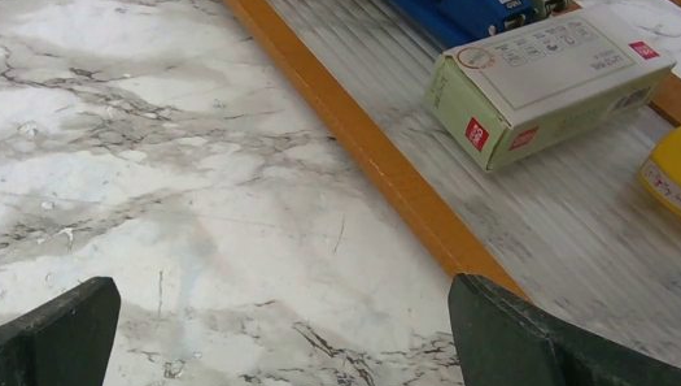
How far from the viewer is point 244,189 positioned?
0.269m

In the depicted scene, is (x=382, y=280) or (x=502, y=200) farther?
(x=502, y=200)

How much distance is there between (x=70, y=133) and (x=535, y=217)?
233mm

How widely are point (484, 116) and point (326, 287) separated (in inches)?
4.11

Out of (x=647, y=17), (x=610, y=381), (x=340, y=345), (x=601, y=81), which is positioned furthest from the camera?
(x=647, y=17)

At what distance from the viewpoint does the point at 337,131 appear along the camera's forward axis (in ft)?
0.904

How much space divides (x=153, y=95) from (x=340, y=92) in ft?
0.336

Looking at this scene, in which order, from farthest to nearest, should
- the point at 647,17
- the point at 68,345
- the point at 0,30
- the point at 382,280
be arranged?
the point at 647,17
the point at 0,30
the point at 382,280
the point at 68,345

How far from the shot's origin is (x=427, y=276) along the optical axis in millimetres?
251

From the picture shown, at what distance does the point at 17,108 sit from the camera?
28.6 centimetres

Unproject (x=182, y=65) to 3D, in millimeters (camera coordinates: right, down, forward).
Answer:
(-91, -73, 320)

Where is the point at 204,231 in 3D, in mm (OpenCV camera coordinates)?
(-62, 18, 252)

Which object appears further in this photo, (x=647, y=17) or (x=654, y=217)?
(x=647, y=17)

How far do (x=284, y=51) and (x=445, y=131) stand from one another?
3.76 inches

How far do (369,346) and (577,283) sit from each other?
10.0cm

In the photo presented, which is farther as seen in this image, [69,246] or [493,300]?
[69,246]

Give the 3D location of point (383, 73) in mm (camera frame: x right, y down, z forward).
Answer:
(24, -68, 328)

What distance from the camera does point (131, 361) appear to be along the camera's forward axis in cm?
21.1

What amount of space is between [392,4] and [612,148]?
0.161 meters

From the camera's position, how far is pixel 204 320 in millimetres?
225

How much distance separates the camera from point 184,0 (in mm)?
360

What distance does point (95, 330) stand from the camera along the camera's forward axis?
0.128 m

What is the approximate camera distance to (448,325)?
23.6 centimetres
